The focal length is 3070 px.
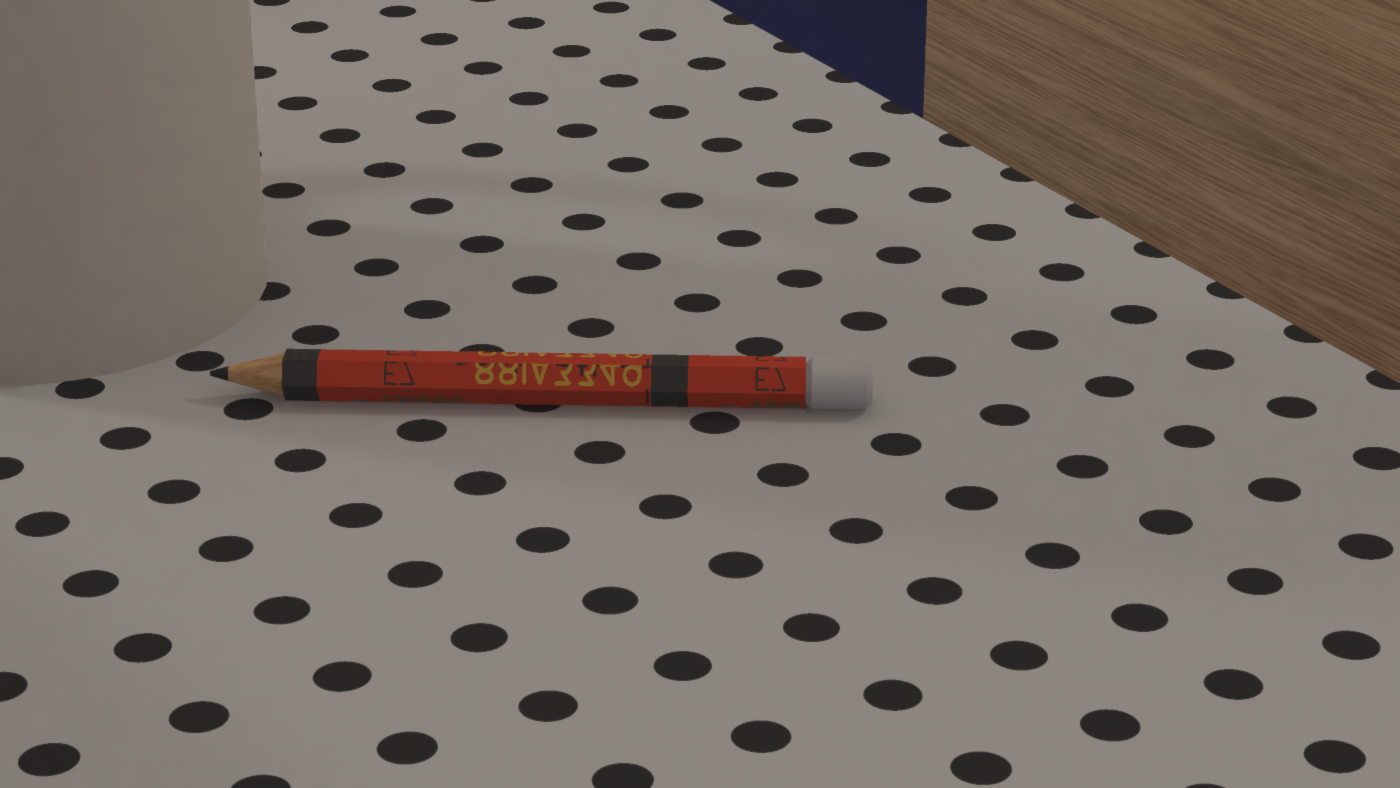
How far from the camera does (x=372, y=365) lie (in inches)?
19.85

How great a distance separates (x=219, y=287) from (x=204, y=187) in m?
0.02

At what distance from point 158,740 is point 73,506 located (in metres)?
0.07

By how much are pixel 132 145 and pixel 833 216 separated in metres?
0.14

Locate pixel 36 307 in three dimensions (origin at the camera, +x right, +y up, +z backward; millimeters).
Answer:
(-110, 14, -509)

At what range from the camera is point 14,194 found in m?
0.50

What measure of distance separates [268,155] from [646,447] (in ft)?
0.49

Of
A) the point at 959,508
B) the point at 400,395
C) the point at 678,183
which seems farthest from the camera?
the point at 678,183

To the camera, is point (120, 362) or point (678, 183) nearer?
point (120, 362)

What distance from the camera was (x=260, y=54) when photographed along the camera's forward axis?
0.66 meters

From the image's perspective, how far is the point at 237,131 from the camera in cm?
52.7

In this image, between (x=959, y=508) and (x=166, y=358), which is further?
(x=166, y=358)

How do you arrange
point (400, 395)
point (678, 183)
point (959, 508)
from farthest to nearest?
point (678, 183) > point (400, 395) > point (959, 508)

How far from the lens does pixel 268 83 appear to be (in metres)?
0.65

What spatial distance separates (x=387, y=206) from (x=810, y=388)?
11.9cm

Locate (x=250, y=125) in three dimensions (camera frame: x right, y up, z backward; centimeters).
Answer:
(-7.8, 4.7, -53.4)

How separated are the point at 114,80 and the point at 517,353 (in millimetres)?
79

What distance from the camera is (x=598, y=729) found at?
0.42 metres

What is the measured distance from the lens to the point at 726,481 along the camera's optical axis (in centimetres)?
48.3

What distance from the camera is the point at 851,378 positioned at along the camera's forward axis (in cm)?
50.1

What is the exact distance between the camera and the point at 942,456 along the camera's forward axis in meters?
0.49

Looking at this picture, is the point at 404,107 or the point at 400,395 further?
the point at 404,107

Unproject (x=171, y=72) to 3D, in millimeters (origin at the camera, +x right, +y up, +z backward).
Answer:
(-87, 53, -506)
